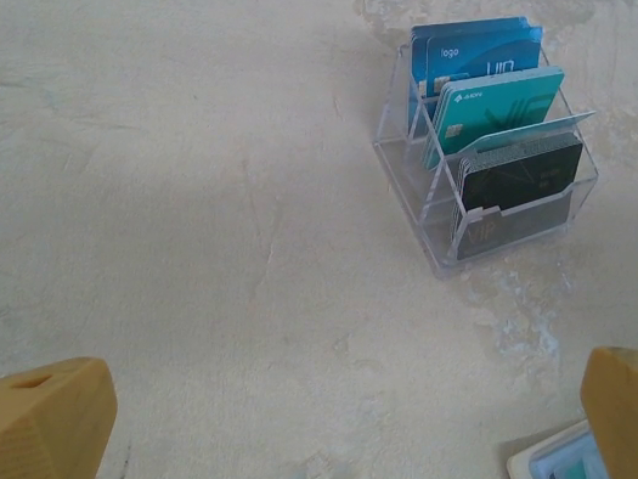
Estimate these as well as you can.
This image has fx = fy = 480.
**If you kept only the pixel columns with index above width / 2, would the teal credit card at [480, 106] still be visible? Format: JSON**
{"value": "yes"}

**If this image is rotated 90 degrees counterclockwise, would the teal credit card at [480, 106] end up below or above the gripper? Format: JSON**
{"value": "above"}

